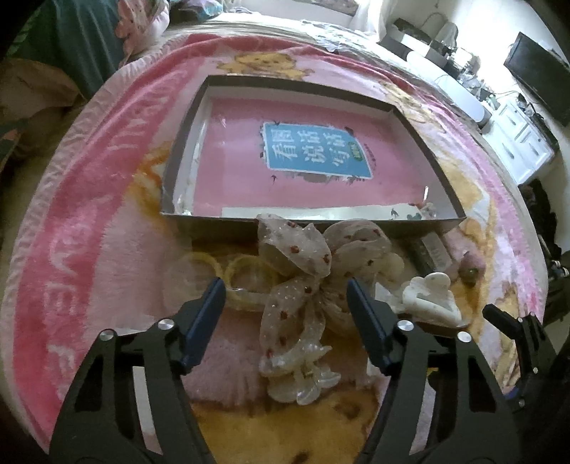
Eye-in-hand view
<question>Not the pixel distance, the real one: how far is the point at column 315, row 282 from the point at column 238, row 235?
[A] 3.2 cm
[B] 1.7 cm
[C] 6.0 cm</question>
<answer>C</answer>
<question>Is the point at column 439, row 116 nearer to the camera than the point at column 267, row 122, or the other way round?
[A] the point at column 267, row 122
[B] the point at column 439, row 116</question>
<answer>A</answer>
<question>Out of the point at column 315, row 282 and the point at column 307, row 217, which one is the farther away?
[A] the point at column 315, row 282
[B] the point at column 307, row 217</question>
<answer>B</answer>
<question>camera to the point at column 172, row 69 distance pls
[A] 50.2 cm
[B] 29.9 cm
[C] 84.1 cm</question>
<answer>B</answer>
